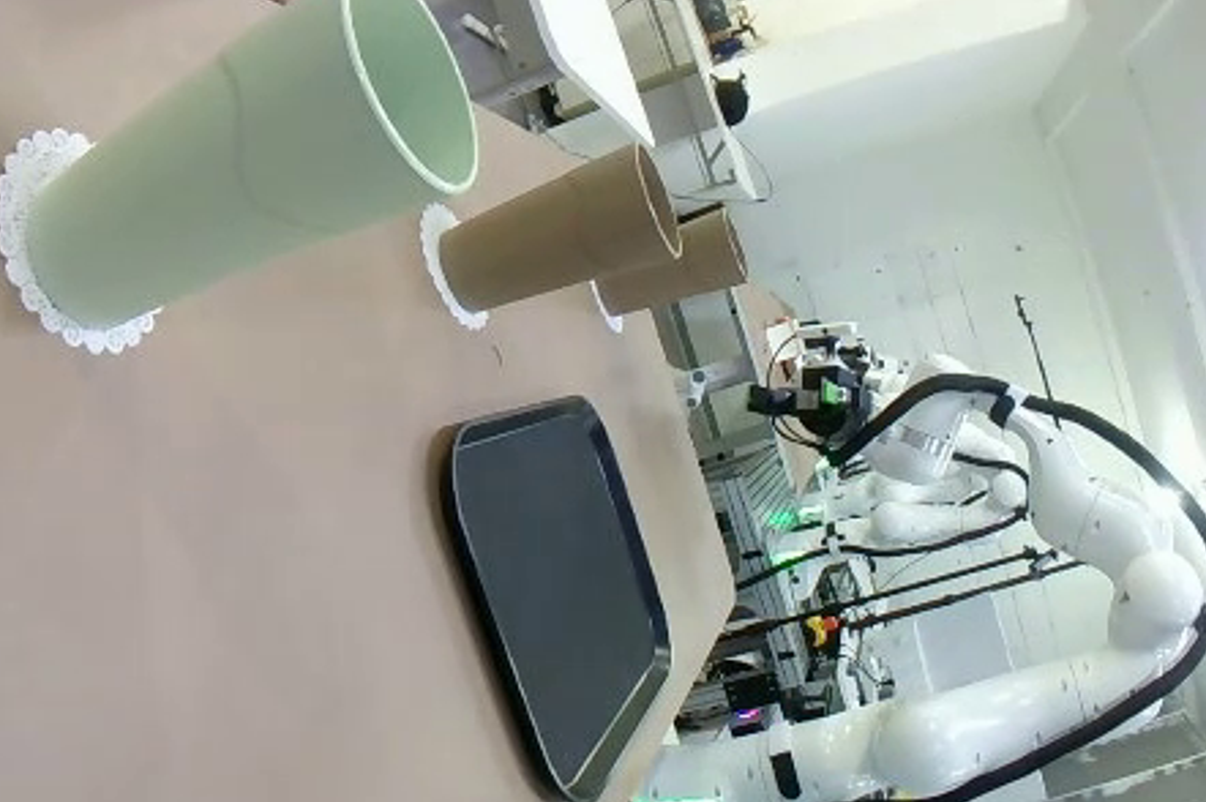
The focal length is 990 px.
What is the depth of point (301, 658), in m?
0.413
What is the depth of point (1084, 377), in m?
4.865
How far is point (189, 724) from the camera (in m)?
0.331
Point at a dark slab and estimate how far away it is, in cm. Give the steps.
Pixel: (549, 590)
Endpoints: (505, 415), (619, 757)
Apparent size = sqrt((619 - 505)^2 + (757 - 415)^2) = 360 px
Real size: about 27.8 cm
Distance from the camera = focal length * real size / apparent size = 990 * 27.8 / 360 = 76.5 cm
